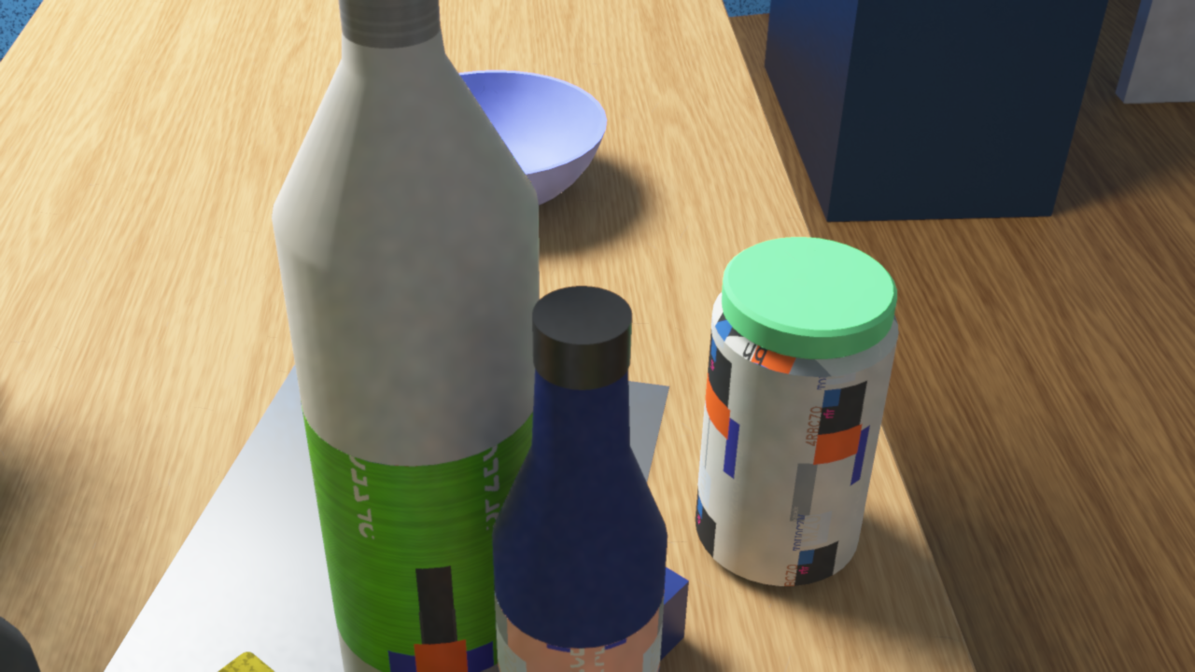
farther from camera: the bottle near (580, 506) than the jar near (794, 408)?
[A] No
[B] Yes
[A]

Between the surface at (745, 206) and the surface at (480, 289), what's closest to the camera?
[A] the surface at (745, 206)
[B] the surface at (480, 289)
[B]

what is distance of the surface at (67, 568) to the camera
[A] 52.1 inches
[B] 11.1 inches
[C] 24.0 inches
[C]

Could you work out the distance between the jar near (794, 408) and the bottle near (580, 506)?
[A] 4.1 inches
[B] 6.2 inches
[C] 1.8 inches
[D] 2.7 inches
[B]

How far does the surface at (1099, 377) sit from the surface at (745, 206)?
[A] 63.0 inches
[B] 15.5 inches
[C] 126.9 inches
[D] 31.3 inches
[A]

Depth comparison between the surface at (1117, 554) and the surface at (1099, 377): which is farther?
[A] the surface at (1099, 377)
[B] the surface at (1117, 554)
[A]

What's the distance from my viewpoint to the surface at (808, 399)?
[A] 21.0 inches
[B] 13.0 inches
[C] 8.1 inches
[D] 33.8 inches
[A]

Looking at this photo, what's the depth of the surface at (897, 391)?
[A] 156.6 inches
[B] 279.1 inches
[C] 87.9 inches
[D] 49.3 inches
[C]

